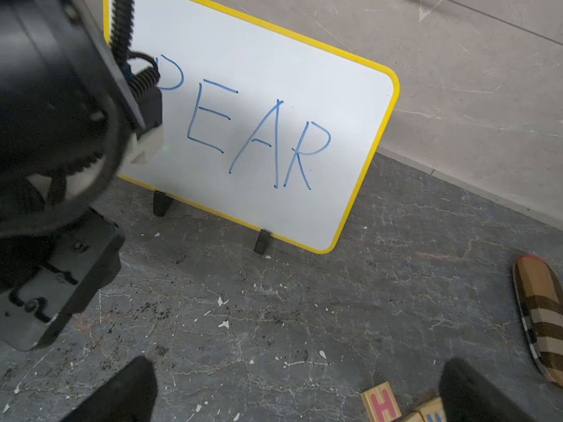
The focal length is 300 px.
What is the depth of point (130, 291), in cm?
32.0
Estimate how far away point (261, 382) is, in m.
0.300
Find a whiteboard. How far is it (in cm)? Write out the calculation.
Position in the image: (279, 107)
Endpoints: (201, 208), (270, 24)
Size in pixels = √((270 - 201)² + (208 - 24)²) = 197 px
Real size ≈ 21.1 cm
Depth = focal length · real size / size in pixels = 300 · 21.1 / 197 = 32.1 cm
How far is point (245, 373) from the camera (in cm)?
30.1
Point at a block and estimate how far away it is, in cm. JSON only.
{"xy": [379, 400], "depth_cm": 30.1}
